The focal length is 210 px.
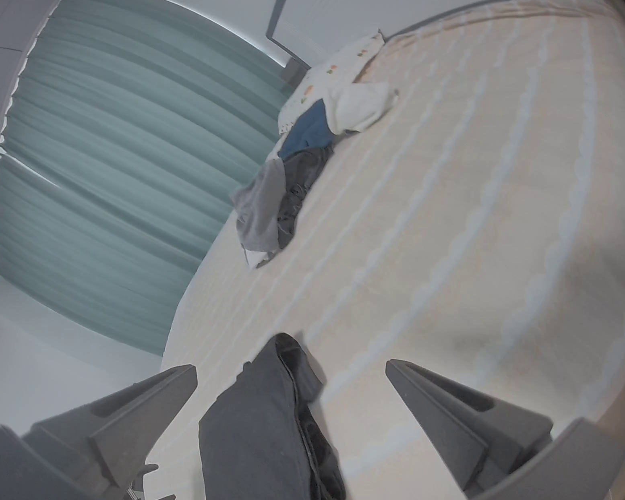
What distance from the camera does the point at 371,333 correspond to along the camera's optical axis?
7.60 inches

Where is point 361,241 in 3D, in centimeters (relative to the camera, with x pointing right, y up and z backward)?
(6.3, 1.1, -26.7)

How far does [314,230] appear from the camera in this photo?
14.55 inches

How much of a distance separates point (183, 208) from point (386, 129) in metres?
1.614

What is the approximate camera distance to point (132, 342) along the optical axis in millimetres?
1811

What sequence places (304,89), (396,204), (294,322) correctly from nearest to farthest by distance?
(396,204), (294,322), (304,89)

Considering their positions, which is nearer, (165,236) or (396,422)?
(396,422)

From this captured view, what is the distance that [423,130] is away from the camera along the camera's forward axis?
26.5cm

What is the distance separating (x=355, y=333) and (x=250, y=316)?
0.260 meters

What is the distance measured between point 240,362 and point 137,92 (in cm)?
181.7

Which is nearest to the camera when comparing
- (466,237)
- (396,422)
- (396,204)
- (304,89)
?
(396,422)

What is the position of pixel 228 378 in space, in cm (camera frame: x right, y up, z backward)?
(-16.3, -25.5, -34.8)

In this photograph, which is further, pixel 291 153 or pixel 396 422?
pixel 291 153

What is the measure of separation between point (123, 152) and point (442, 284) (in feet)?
6.313

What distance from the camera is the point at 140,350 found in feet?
6.194

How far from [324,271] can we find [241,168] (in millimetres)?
1471

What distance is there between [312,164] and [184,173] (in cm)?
136.0

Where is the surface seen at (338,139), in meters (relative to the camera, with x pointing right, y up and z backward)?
(0.070, 0.276, -0.492)

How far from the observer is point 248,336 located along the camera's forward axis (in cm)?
36.7

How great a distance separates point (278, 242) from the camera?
1.369 ft

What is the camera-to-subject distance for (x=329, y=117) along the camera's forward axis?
0.385 meters

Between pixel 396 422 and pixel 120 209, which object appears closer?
pixel 396 422

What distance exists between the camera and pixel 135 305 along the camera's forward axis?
1660 mm
